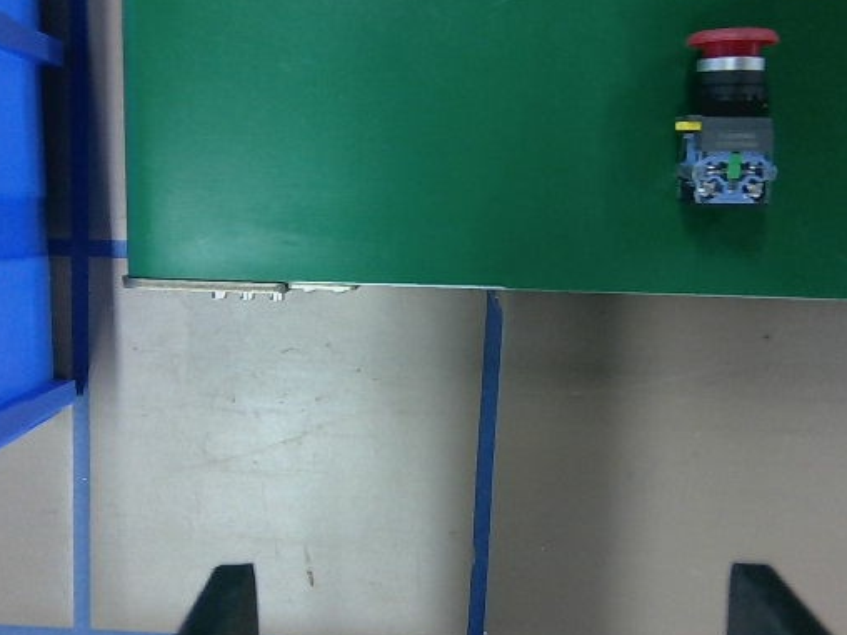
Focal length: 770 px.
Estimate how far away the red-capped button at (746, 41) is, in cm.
33.5
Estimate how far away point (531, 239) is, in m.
0.375
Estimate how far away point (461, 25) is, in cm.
36.4
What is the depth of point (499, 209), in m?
0.374
